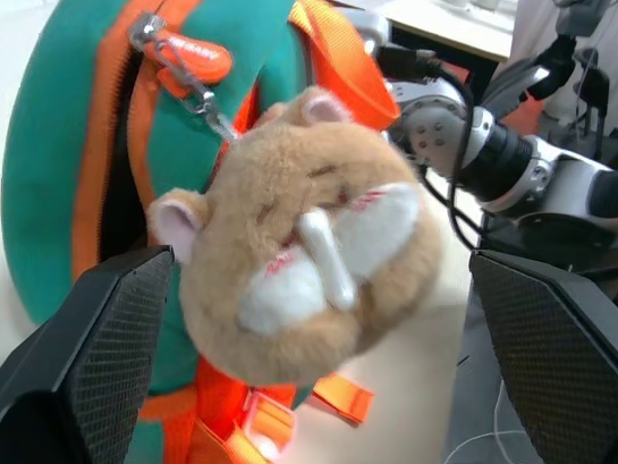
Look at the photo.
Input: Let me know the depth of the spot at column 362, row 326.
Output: 12.0 centimeters
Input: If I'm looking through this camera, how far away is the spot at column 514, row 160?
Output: 32.5 centimeters
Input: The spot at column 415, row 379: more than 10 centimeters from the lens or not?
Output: yes
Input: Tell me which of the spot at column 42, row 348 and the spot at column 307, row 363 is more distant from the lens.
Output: the spot at column 307, row 363
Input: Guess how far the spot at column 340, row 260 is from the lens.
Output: 11.7 centimeters
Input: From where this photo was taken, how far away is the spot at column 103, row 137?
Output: 13.6 centimeters
